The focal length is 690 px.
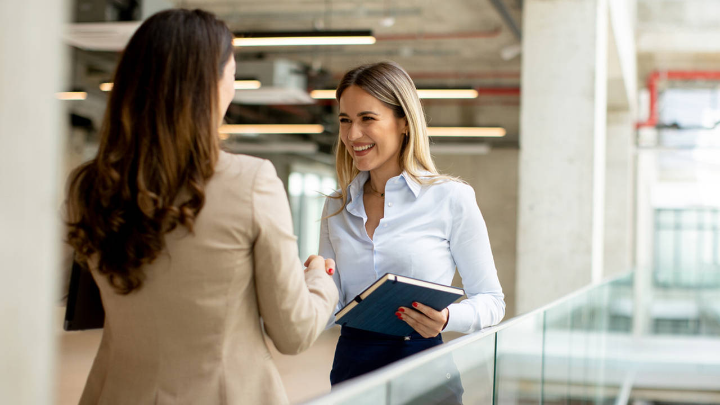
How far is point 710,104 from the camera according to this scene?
48.0 ft

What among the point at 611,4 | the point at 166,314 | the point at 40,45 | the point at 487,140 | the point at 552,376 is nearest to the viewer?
the point at 40,45

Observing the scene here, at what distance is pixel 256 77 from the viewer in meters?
7.61

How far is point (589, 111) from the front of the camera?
5.22 metres

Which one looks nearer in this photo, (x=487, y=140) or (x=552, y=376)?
(x=552, y=376)

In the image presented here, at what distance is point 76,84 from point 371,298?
1082cm

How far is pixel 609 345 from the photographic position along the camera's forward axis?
19.3 feet

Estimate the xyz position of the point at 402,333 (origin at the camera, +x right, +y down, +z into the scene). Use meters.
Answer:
(0.11, 0.34, 1.80)

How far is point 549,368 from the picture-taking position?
3037 mm

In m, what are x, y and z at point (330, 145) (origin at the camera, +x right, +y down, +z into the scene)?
(-0.62, -1.20, 14.70)

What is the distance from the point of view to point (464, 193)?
1854mm

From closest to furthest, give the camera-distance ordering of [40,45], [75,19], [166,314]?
[40,45], [166,314], [75,19]

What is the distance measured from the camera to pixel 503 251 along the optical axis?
14.2 m

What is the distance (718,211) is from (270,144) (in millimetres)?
14837

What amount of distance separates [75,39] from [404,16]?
4.84 metres

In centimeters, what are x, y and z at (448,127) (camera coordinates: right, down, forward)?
(137, -116, 1081)

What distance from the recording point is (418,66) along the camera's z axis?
12.0 metres

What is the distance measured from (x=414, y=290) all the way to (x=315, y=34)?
487 centimetres

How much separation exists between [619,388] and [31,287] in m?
7.00

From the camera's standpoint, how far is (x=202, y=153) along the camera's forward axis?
42.6 inches

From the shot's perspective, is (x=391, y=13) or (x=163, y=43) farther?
(x=391, y=13)

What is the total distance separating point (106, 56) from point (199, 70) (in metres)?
10.6

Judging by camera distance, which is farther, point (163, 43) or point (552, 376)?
point (552, 376)
